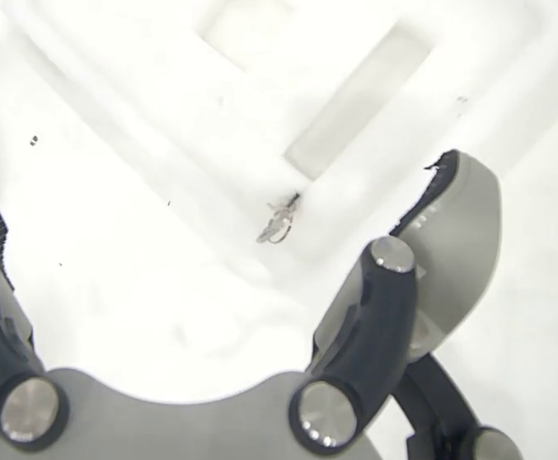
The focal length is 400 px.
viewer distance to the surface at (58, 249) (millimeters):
306
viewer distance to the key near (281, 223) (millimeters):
236
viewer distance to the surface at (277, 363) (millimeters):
290
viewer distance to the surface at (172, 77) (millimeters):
232
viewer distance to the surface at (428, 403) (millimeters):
95
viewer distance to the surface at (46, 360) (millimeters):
326
